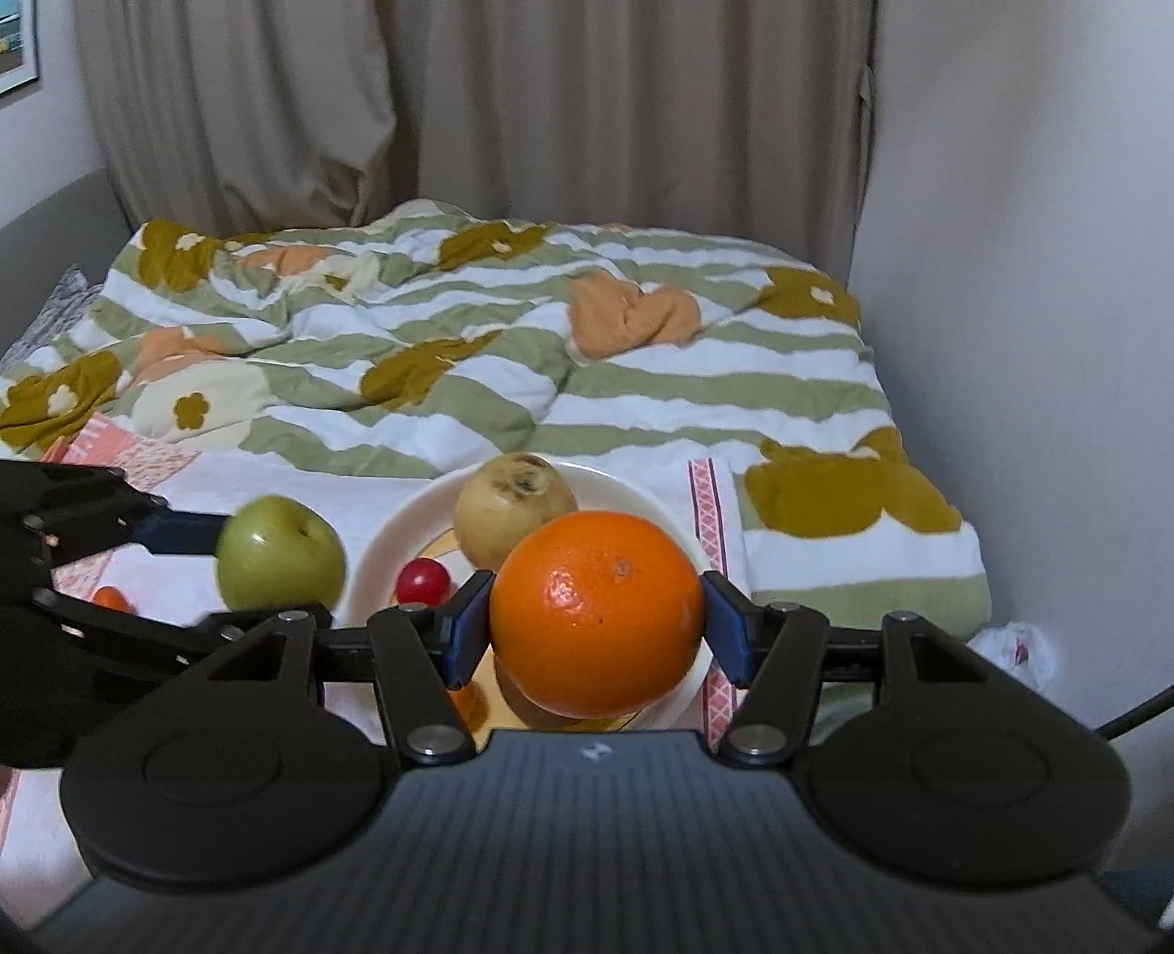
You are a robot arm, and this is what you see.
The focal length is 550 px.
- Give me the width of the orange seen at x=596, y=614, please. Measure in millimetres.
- I'd put it at 50mm.
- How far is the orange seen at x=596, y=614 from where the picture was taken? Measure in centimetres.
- Estimated at 11.4cm.
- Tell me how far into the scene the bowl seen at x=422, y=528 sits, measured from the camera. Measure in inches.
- Close to 12.7in.
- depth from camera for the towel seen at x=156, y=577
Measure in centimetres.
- Roughly 29.8cm from the viewpoint.
